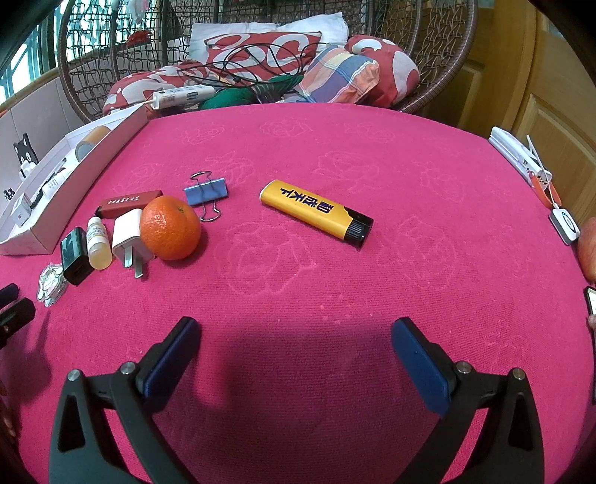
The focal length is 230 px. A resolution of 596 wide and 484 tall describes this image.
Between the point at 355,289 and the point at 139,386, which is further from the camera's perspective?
the point at 355,289

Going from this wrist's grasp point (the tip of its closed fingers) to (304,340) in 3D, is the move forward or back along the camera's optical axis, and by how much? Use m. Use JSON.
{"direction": "back", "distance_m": 0.020}

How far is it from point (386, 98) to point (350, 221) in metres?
0.292

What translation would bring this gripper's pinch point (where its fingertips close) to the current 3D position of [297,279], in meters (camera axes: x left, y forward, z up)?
(0.000, 0.001, 0.021)

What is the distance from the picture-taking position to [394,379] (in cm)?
9.4

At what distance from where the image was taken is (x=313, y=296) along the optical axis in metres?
0.124

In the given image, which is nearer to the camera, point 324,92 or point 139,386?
point 139,386

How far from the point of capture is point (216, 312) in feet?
0.385

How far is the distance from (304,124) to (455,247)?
22.3 cm

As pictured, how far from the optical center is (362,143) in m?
0.228

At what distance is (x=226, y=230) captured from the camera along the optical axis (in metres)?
0.152

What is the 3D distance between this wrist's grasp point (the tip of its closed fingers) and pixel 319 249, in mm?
43

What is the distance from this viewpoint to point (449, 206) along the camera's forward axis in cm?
17.1

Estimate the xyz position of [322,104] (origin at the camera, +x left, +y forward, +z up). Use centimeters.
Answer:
(-4.2, 30.6, 23.3)

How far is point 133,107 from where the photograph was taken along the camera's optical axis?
10.72 inches

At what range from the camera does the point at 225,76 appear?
51.9cm

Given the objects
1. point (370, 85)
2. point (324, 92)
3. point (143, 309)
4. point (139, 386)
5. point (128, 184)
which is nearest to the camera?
point (139, 386)

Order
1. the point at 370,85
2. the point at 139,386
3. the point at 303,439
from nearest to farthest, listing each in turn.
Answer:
the point at 139,386
the point at 303,439
the point at 370,85

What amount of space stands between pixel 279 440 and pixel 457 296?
0.435ft

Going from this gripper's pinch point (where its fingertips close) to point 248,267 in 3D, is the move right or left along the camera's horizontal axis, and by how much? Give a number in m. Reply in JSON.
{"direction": "left", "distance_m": 0.029}

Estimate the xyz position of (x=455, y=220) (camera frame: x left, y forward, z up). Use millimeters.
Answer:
(-136, 160, 27)

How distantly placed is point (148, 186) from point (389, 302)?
0.229 metres

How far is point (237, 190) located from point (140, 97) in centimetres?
41.1

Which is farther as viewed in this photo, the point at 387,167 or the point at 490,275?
the point at 387,167

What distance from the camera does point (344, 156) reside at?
0.210 m

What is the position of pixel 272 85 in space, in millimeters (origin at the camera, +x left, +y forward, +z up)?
(56, 443, 399)

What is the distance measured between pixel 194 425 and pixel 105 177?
29.2 centimetres
